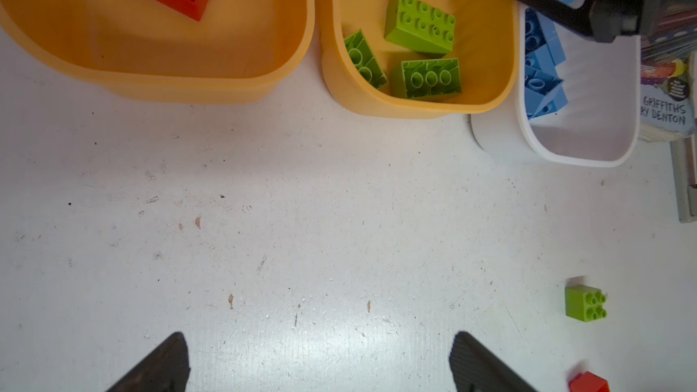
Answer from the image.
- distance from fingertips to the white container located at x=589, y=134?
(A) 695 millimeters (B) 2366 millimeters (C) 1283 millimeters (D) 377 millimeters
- D
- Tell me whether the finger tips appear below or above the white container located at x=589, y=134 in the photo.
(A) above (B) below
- B
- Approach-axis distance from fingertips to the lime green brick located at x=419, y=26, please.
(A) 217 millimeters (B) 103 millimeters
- A
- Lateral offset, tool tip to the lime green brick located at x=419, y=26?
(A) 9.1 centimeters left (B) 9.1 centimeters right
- B
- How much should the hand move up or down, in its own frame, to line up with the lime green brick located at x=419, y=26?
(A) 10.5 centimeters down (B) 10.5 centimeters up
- B
